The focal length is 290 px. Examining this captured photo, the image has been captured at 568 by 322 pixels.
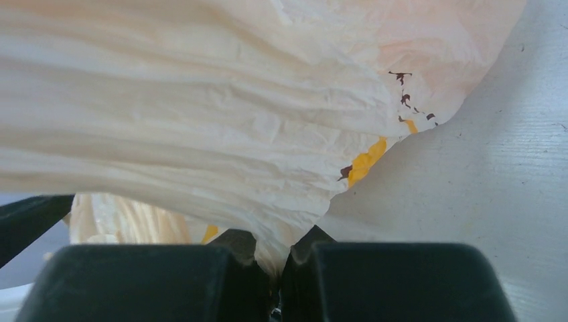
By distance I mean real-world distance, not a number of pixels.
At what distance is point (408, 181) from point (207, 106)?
178 mm

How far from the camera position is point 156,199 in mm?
111

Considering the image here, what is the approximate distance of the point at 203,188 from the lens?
0.113 meters

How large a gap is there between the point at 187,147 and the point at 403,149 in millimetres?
183

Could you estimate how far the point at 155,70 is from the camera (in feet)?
0.370

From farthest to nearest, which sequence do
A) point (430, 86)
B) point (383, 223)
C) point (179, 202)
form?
point (383, 223) → point (430, 86) → point (179, 202)

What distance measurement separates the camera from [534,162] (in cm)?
17.8

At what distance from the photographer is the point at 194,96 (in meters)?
0.117

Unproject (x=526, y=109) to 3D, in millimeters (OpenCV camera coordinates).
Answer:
(157, -33, 184)

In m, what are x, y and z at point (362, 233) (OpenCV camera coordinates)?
(0.071, 0.064, 0.255)

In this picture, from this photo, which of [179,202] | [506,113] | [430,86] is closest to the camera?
[179,202]

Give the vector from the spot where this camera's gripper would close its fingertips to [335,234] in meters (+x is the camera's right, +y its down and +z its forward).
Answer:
(0.054, 0.052, 0.125)

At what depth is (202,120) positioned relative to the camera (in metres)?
0.118

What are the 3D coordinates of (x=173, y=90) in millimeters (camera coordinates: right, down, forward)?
(-43, -28, 115)

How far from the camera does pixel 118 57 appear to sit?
0.360 ft

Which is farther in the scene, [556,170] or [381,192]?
[381,192]

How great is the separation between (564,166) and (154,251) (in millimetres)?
226

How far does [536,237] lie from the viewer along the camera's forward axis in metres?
0.173

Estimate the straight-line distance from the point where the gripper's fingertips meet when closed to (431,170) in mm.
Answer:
138

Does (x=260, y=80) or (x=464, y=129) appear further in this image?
(x=464, y=129)

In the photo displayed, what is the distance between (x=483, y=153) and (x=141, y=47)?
0.215 metres

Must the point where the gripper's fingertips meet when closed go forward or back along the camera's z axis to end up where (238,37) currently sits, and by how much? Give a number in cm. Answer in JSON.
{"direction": "back", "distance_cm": 3.3}

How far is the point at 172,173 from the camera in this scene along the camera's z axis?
114 millimetres

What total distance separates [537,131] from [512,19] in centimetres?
7.7

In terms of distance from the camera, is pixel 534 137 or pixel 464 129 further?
pixel 464 129

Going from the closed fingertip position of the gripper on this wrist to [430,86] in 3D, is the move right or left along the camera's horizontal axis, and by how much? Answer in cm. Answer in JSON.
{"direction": "right", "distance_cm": 9.1}

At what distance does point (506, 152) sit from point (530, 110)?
0.029 metres
